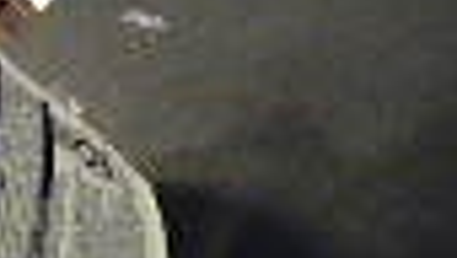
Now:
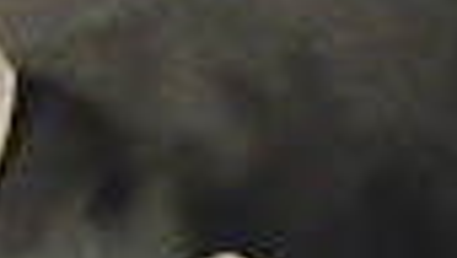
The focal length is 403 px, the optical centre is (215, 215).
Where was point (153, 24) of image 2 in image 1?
[322, 111]
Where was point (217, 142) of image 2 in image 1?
out of view
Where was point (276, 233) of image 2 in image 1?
out of view
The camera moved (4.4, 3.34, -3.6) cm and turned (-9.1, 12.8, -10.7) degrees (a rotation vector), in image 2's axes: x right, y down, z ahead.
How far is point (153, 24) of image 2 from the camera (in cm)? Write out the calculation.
Same point in image 1: (322, 111)
Lens distortion: too large to triangulate
Depth by eye ≈ 17.3 cm
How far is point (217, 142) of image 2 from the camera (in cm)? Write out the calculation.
Same point in image 1: out of view, so can't triangulate
Depth by eye ≈ 14.6 cm
